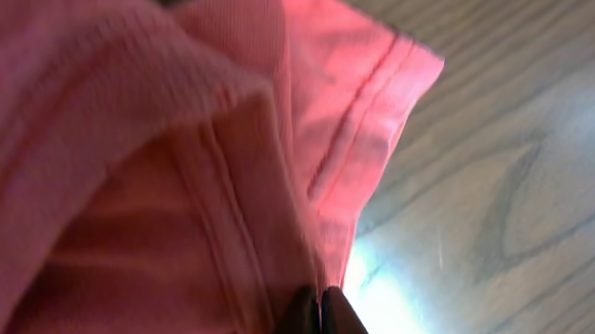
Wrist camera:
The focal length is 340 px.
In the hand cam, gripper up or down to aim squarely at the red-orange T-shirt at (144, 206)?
up
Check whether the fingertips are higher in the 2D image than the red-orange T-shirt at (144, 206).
no
